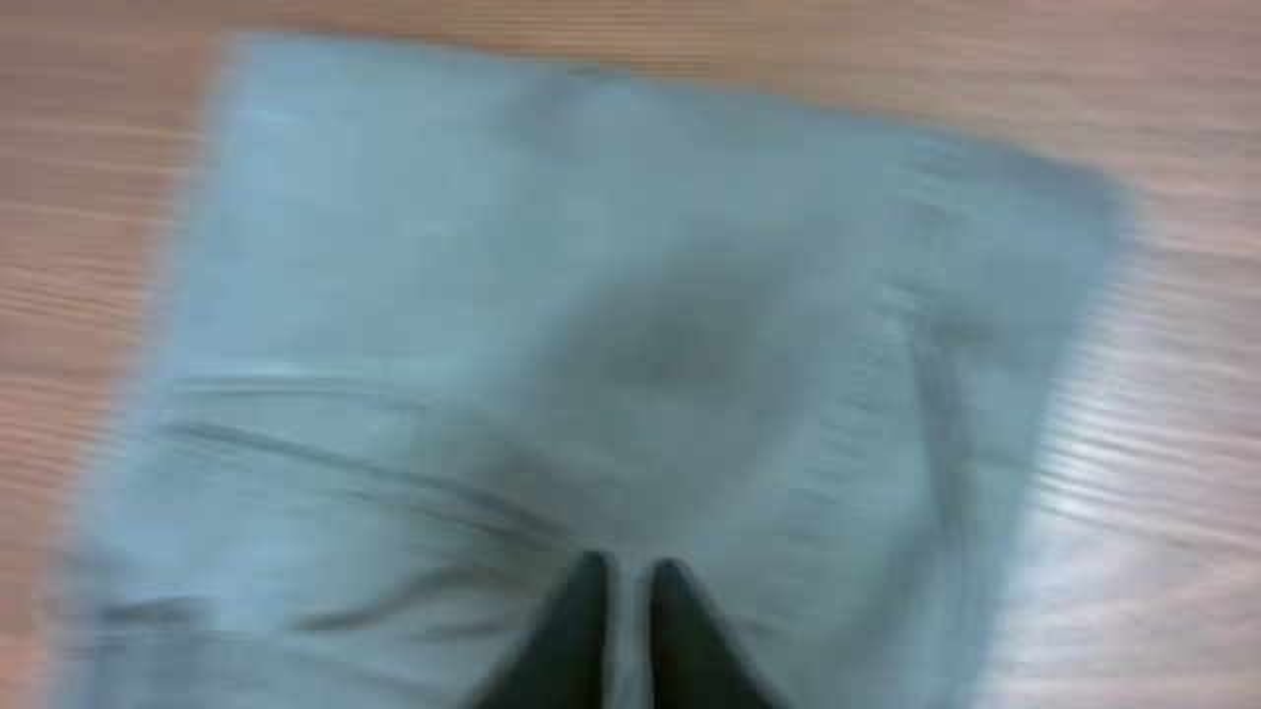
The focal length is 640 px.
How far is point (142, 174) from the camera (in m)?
0.275
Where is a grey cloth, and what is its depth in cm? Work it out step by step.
Position in the image: (594, 308)
Edge pixels: (144, 364), (1027, 480)
Size in the image = √((1027 - 144)² + (480 - 364)²) = 891 px
Actual size ≈ 32.5 cm
Distance = focal length · actual size / size in the image = 640 · 32.5 / 891 = 23.3 cm
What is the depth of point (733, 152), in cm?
22.8
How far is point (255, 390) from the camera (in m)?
0.240
